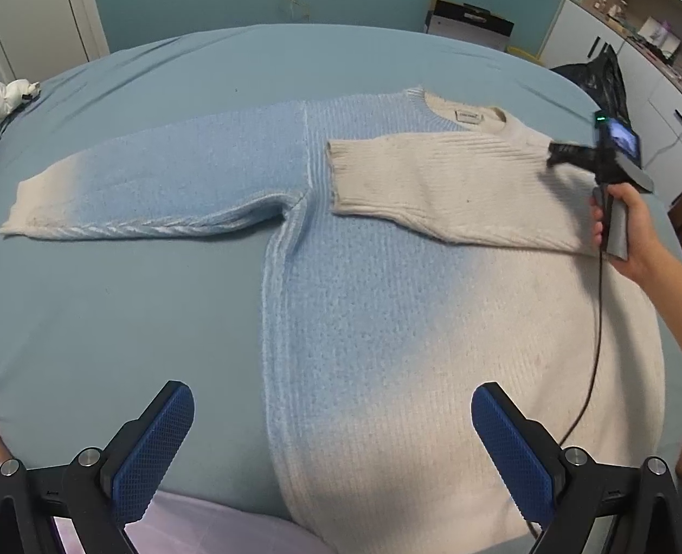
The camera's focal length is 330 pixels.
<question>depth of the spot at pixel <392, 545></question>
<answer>0.235 m</answer>
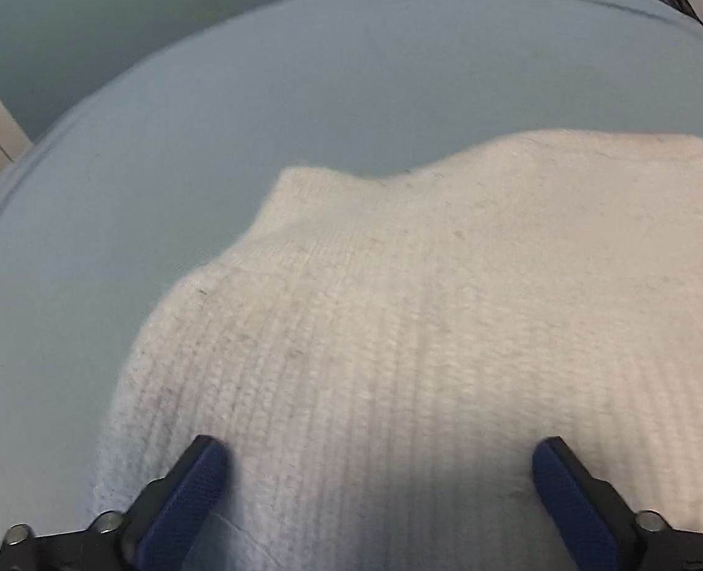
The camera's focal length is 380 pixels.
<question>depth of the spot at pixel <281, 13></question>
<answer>0.431 m</answer>
